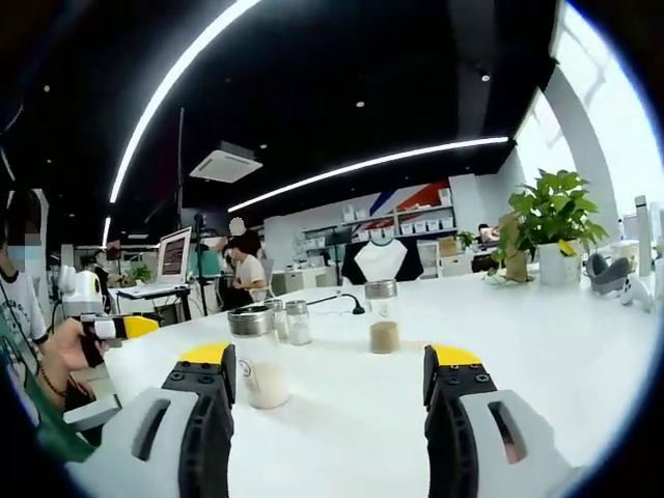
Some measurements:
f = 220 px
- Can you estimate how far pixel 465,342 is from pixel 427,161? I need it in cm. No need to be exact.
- 467 centimetres
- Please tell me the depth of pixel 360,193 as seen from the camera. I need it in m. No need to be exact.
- 5.50 metres
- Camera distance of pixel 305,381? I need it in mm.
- 266 millimetres
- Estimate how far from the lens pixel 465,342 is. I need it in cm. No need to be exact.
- 29 centimetres
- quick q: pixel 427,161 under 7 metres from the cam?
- yes
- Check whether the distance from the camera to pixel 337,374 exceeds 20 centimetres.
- yes
